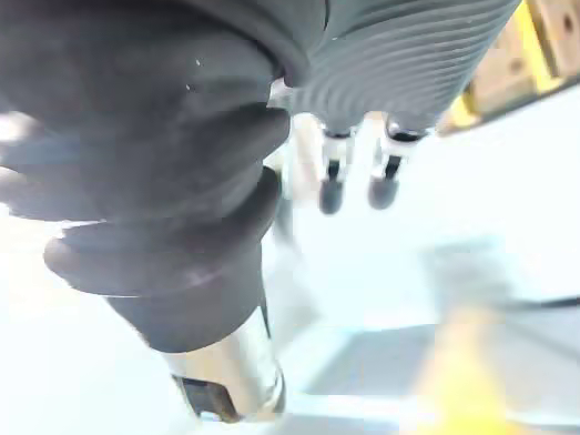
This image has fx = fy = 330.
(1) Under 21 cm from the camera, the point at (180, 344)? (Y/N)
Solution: Y
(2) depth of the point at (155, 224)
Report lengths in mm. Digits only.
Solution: 67
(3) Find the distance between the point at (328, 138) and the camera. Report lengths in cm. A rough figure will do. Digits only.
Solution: 17
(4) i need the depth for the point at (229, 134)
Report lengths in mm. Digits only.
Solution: 64
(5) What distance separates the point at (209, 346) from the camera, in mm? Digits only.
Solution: 89
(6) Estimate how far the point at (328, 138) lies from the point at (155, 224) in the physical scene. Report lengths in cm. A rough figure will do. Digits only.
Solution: 12
